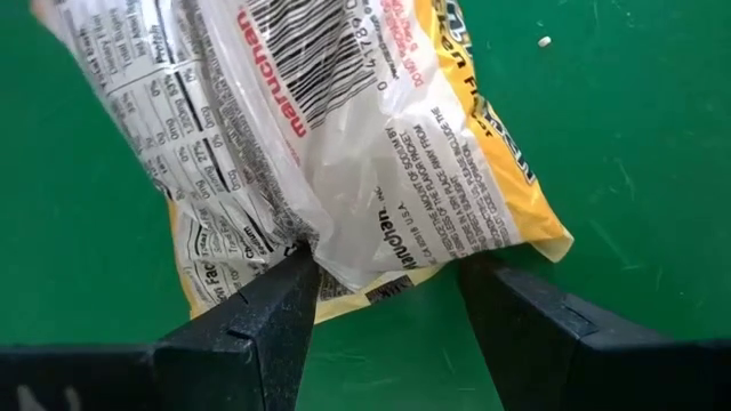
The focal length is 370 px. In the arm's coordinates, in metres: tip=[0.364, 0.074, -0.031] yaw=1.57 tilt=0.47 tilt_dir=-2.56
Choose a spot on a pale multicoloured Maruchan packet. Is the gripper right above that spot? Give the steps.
Pale multicoloured Maruchan packet: pixel (318, 136)
Going straight down, the gripper lands at: (398, 267)
Gap right in the picture ≈ -0.013 m
Gap up in the picture ≈ 0.033 m
Picture right, in the arm's axes = (cos(yaw), sin(yaw)) = (cos(1.57), sin(1.57)) = (0.001, 1.000)
Picture up, in the arm's axes = (-sin(yaw), cos(yaw)) = (-1.000, 0.001)
Move = gap right * picture right + gap up * picture up = -0.013 * (0.001, 1.000) + 0.033 * (-1.000, 0.001) = (-0.033, -0.013) m
Target = tip + move = (0.364, 0.074) + (-0.033, -0.013) = (0.331, 0.061) m
Distance to move = sqrt((-0.033)^2 + (-0.013)^2) = 0.035 m
Lined up (within 0.02 m)? 0.035 >= 0.02, so no
